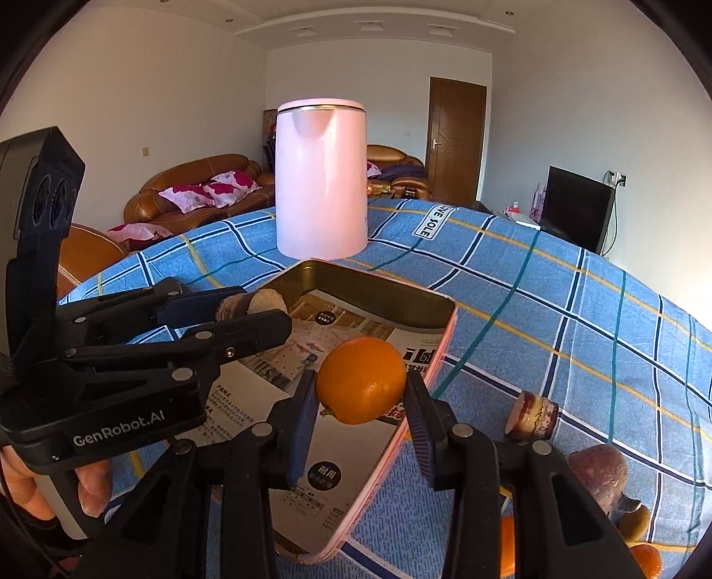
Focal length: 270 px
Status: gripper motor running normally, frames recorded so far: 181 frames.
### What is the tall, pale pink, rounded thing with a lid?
It is a pink cylindrical container with a lid.

### What depth does the camera see the point at (462, 102) at? Round it. Answer in a sentence.
I'd estimate 3.06 m.

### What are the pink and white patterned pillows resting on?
They are resting on a brown leather sofa.

### The point at (366, 430) and the point at (195, 198): how much farther off is the second one? Round it. Tell me briefly.
Just about 1.66 m.

### The orange at (362, 379) or the tray at (438, 307), farther from camera? Answer in a sentence.
The tray, it's more distant.

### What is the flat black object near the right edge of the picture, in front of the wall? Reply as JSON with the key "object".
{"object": "television"}

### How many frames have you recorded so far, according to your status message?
181 frames

